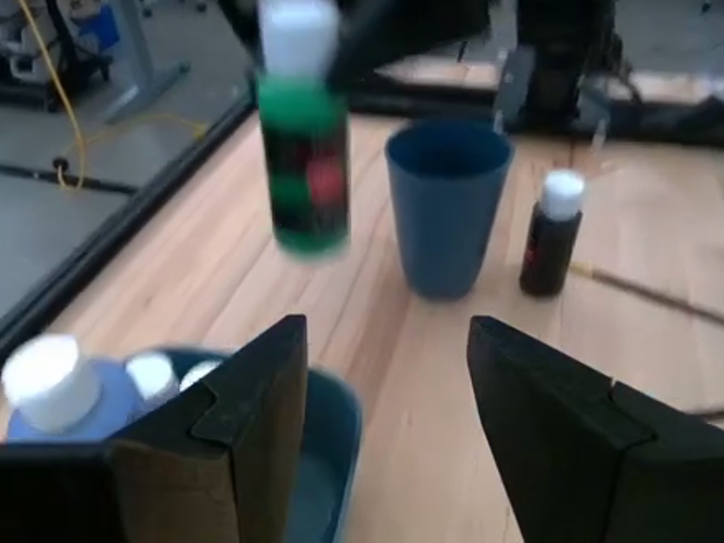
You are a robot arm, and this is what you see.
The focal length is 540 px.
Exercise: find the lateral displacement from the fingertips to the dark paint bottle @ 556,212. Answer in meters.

0.135 right

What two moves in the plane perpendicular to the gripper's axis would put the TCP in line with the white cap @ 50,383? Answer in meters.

0.111 left; 0.050 down

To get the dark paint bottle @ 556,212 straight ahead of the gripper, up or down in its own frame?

down

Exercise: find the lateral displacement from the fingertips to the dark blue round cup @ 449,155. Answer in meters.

0.068 right

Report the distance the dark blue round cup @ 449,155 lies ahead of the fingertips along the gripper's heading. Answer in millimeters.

301

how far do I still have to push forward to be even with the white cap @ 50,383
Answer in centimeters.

6.0

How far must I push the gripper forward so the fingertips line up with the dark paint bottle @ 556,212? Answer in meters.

0.256

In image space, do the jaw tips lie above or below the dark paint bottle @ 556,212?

below

